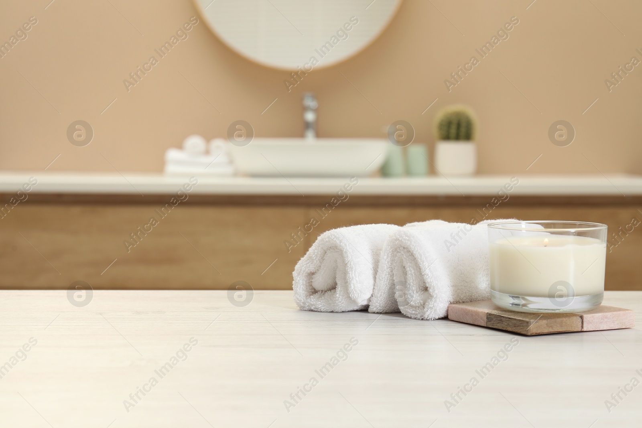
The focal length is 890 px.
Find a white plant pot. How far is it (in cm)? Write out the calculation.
Position in the image: (456, 157)
Endpoints: (435, 155), (476, 159)
Apparent span = √((476 − 435)² + (159 − 155)²) = 41 px
Real span ≈ 9.9 cm
Depth = focal length × real span ÷ apparent span = 890 × 9.9 ÷ 41 = 214.9 cm
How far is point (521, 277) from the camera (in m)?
0.941
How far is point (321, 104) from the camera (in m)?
2.225
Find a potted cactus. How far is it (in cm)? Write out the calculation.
Position in the image: (455, 141)
Endpoints: (454, 105), (456, 174)
Apparent span = √((456 − 454)² + (174 − 105)²) = 69 px
Real span ≈ 16.3 cm
Depth = focal length × real span ÷ apparent span = 890 × 16.3 ÷ 69 = 210.2 cm
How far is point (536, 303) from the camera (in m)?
0.939
